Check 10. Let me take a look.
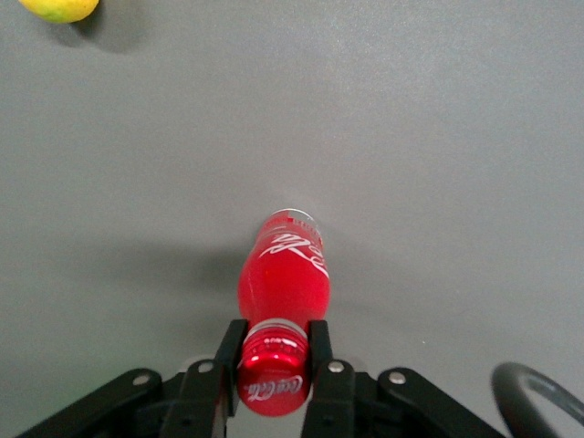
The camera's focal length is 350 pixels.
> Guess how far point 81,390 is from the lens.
12.7 in
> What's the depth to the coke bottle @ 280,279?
6.2 in
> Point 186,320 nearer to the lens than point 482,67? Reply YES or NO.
NO
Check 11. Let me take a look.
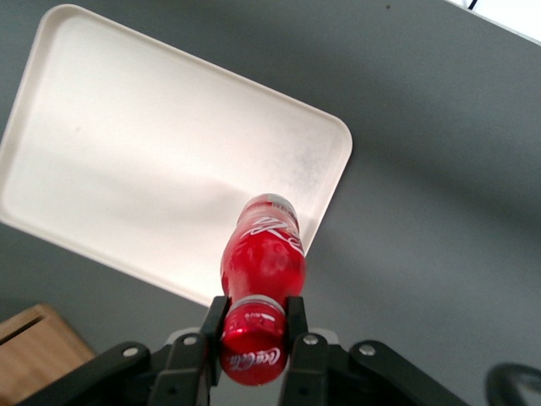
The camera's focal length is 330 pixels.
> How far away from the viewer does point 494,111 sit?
15.1 in
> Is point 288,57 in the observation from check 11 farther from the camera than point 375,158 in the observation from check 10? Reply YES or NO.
YES
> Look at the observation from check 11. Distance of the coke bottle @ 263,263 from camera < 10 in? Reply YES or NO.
YES
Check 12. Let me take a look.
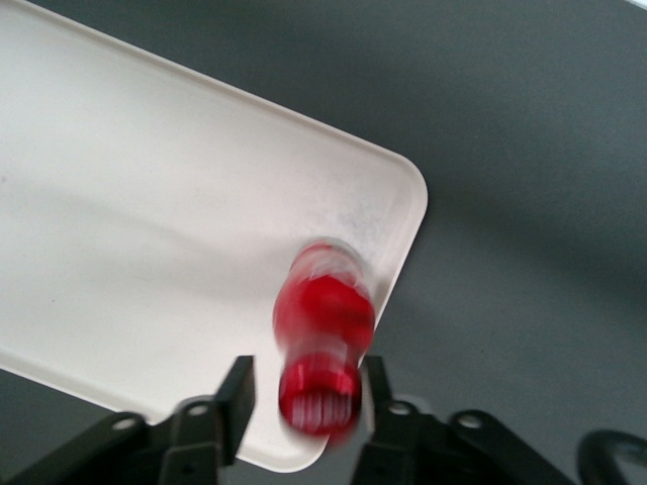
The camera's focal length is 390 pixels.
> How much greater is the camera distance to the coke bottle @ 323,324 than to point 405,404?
2.4 in
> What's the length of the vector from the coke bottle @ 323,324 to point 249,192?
6.5 in
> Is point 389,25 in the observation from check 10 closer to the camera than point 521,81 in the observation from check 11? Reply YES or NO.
YES
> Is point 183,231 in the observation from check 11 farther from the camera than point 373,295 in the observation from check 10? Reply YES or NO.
YES
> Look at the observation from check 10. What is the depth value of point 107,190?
11.2 in
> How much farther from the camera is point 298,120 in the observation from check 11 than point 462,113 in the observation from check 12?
3.3 in
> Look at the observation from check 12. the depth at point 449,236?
12.1 in
